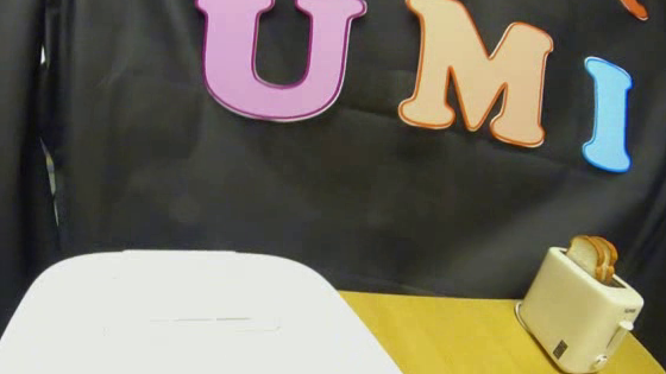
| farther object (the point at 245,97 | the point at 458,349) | The point at 245,97 |
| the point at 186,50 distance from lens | 24.0 inches |
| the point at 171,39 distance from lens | 23.7 inches |
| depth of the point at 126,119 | 23.3 inches |
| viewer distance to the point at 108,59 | 22.1 inches |
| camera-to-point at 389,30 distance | 24.2 inches |
